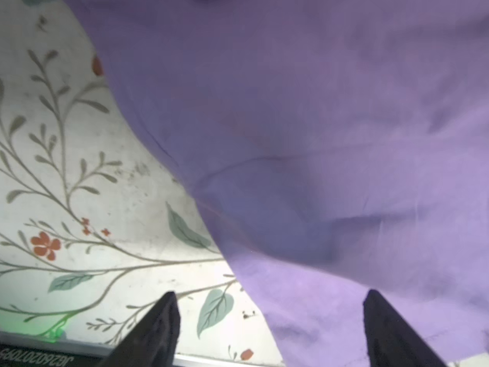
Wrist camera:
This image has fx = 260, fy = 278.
Input: How far is the lavender t-shirt at 382,89 from the fingertips, broken down into sideways, up-down and forward-back? Answer in a sentence.
Output: Expressed in the hand's own frame, the displacement to the lavender t-shirt at 382,89 is 4.5 cm right, 6.4 cm up and 4.0 cm forward.
